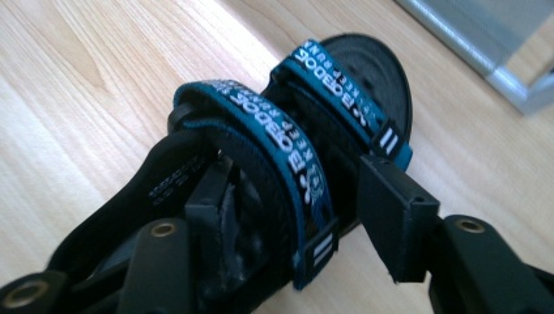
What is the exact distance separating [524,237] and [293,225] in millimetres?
154

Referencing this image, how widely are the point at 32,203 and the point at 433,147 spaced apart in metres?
0.230

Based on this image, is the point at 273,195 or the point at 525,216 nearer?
the point at 273,195

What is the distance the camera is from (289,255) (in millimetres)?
102

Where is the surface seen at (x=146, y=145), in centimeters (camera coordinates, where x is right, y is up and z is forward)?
(-7.4, 0.7, 16.2)

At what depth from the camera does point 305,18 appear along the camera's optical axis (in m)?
0.182

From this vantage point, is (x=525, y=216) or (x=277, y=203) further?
(x=525, y=216)

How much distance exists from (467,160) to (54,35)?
0.262m

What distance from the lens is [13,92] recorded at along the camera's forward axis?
0.537ft

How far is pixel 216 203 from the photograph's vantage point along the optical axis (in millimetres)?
70

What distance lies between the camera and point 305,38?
0.179 meters

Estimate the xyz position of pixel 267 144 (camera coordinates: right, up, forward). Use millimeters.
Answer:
(-2, 4, 81)

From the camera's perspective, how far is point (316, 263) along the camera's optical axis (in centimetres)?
10.8

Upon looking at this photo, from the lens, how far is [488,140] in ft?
0.567

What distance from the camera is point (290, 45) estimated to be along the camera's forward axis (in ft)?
0.584

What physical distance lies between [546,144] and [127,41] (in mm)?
267

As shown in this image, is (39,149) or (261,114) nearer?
(261,114)
